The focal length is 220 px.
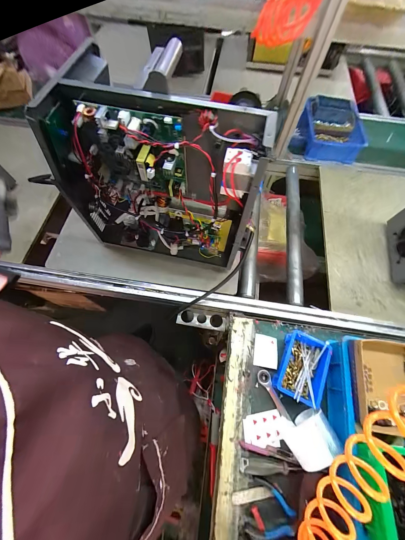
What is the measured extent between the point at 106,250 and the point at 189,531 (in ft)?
3.585

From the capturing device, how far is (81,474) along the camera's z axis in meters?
0.164

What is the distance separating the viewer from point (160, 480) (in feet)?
1.015

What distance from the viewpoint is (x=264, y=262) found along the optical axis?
891 mm

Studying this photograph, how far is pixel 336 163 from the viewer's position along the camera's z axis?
2.826 ft

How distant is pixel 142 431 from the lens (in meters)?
0.327

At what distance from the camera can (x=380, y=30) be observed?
2.222 feet

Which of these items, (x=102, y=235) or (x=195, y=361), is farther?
(x=195, y=361)

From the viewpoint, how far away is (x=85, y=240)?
73.0 cm

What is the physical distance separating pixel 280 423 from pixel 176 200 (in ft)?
1.945

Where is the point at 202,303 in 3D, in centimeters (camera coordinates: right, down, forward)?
(-0.1, 9.8, 64.2)

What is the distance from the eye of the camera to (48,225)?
1026 mm

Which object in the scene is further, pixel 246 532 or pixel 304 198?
pixel 304 198

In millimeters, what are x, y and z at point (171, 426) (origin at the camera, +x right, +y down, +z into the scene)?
(-56, 281, 393)

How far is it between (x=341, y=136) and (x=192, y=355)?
49.05 inches

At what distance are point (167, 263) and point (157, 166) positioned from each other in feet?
1.025

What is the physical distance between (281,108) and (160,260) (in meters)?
0.908

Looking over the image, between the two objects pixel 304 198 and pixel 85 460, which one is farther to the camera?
pixel 304 198

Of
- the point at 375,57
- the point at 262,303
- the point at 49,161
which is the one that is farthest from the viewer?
the point at 375,57

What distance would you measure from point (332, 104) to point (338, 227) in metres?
0.557

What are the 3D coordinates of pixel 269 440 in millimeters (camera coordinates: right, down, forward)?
(152, 387, 495)

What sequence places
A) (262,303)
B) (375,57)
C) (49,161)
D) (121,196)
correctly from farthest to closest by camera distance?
(375,57) → (262,303) → (121,196) → (49,161)

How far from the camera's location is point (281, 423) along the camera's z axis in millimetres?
505
